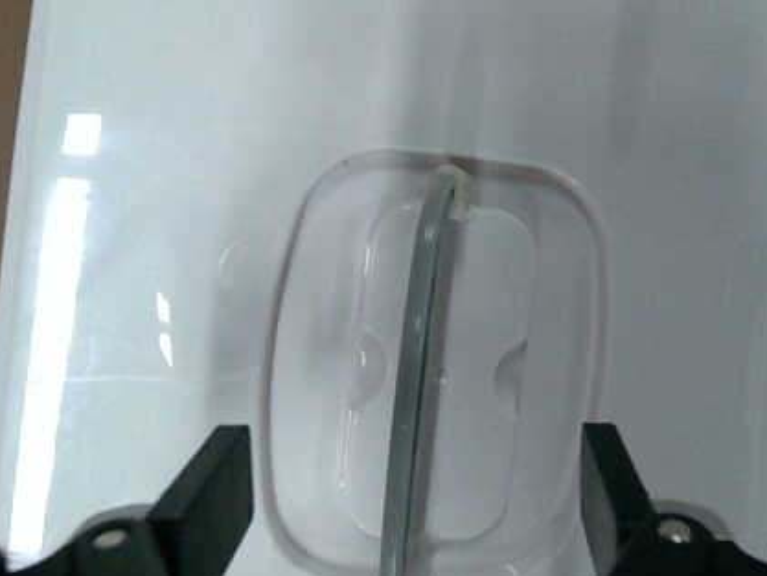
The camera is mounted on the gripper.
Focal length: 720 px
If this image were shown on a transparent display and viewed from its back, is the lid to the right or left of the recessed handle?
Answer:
right
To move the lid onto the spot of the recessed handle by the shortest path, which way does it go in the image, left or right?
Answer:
right
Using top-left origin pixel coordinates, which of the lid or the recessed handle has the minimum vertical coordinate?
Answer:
the lid
